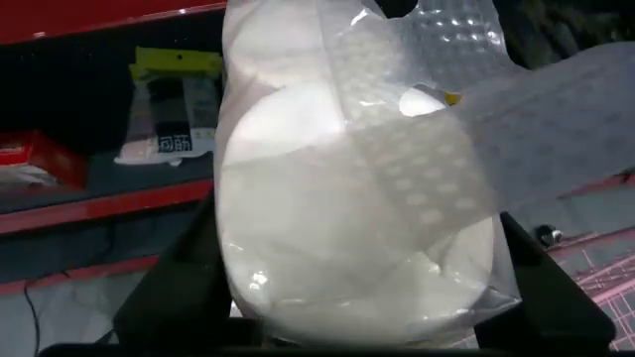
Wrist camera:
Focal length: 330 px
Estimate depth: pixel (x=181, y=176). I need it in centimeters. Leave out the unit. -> 63.6
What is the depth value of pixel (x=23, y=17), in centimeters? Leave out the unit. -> 25.3
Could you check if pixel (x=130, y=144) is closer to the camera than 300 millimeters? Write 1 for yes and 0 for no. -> 0
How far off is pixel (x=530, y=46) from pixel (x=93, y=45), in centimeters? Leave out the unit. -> 91.1
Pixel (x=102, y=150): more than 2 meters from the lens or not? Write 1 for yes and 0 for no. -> 0
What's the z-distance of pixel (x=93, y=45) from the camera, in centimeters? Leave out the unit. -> 68.7
